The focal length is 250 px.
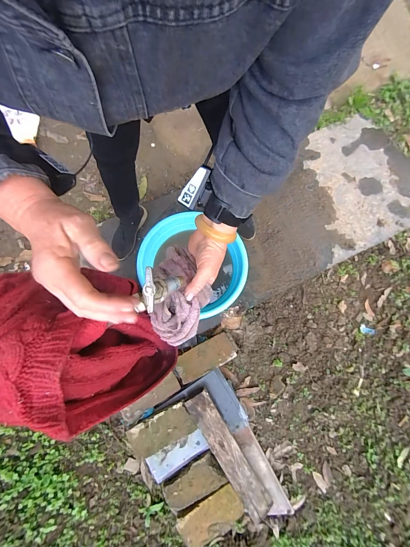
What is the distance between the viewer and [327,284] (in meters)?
1.19

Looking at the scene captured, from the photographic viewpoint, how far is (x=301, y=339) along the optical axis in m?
1.14

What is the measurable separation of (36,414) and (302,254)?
114.3cm

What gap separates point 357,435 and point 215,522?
0.68 metres

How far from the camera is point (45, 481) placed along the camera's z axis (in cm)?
102.5

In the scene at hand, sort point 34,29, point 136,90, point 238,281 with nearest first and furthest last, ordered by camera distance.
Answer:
point 34,29
point 136,90
point 238,281

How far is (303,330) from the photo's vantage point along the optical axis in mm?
1147

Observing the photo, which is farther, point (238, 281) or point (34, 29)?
point (238, 281)

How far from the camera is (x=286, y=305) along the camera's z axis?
115.4cm

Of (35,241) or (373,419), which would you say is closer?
(35,241)

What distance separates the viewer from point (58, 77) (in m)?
0.20

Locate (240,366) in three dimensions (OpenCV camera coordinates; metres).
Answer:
(0.154, 0.407, 1.098)

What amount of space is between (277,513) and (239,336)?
73.1 cm

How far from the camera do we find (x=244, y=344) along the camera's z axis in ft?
3.66

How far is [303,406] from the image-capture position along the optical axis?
1.10m

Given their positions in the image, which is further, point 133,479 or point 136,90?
point 133,479

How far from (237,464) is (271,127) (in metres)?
1.12

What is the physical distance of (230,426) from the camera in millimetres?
1014

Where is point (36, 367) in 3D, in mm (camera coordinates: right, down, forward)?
(-187, 105, 279)

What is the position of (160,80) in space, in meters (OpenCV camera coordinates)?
(-0.037, -0.158, 0.206)

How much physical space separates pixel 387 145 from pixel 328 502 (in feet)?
5.77

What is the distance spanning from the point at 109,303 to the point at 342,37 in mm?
307

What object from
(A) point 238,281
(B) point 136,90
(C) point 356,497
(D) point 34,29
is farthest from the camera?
(C) point 356,497
